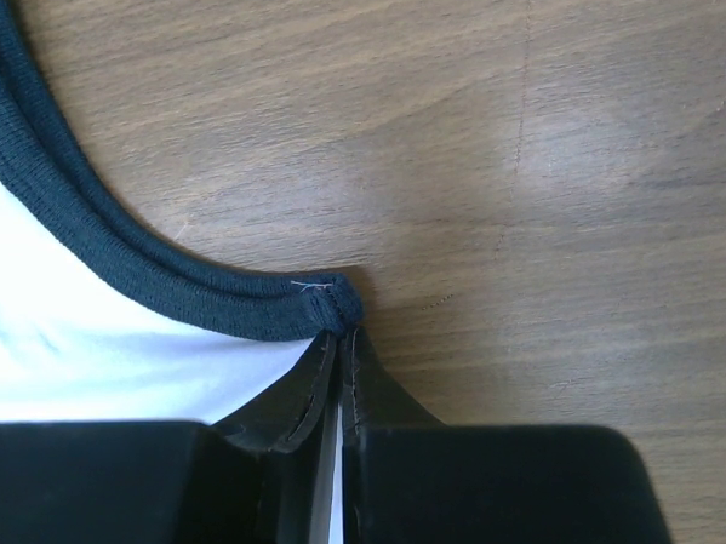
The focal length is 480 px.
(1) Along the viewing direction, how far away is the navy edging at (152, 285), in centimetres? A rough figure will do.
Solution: Close to 16 cm.
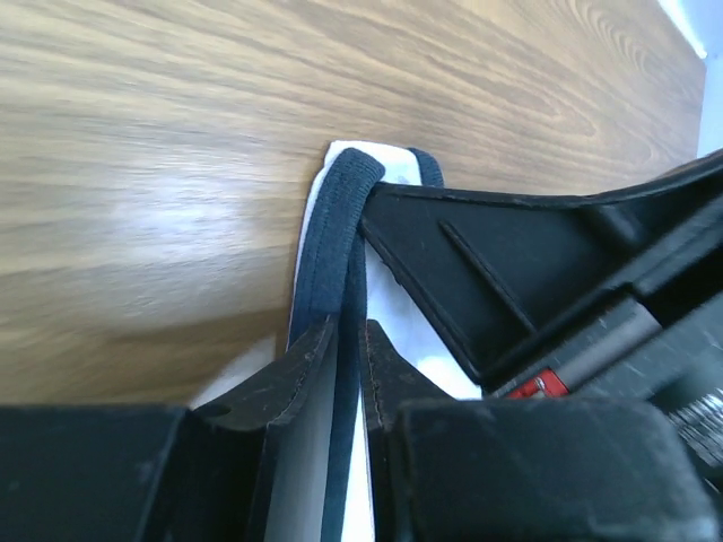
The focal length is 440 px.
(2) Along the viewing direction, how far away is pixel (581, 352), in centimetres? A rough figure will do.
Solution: Close to 12 cm.
